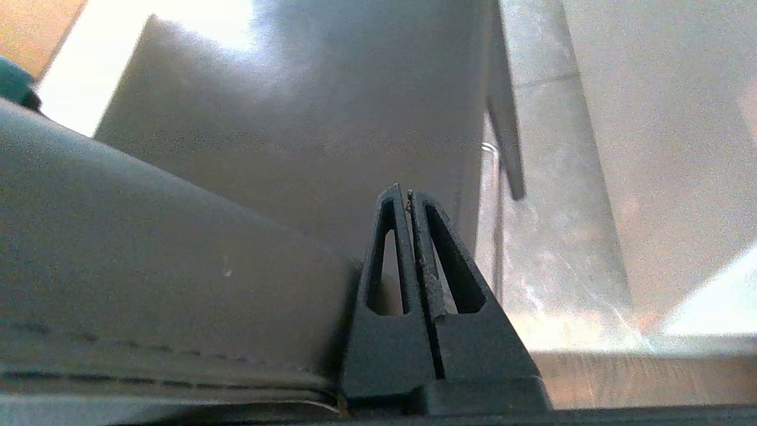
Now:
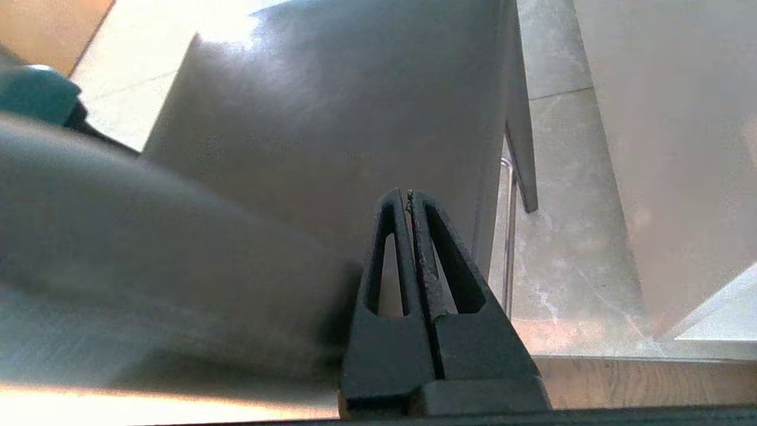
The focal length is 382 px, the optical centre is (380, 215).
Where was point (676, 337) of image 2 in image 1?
[666, 330]
